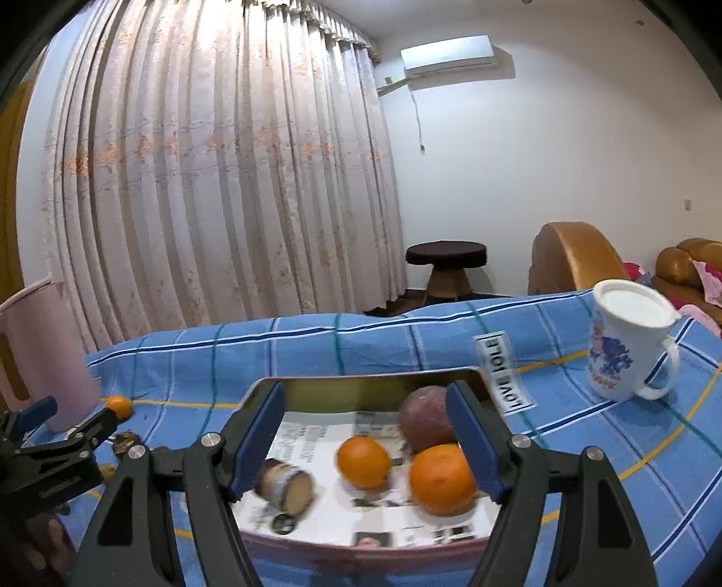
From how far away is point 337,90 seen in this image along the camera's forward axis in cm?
154.0

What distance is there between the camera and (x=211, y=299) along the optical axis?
1102mm

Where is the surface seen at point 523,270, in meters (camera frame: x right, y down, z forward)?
(1.372, -0.353, 2.088)

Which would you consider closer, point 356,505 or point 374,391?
point 356,505

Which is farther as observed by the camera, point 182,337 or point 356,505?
point 182,337

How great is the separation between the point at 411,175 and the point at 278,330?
7.661 feet

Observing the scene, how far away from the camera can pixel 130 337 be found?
74.9cm

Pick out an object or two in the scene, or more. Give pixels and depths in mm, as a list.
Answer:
- tin [361,547]: 122 mm
- purple fruit [424,423]: 177 mm
- small orange [363,462]: 162 mm

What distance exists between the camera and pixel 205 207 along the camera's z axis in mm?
988

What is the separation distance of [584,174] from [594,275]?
1.503m

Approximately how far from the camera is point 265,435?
0.083 m

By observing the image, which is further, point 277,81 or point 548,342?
point 277,81

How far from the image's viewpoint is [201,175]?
0.934m

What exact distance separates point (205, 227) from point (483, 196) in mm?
2047

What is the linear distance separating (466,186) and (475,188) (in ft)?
0.261

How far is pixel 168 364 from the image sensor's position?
0.294 meters

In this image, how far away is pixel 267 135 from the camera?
1.111 metres

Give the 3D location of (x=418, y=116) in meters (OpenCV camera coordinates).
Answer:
(0.479, -1.712, 1.962)
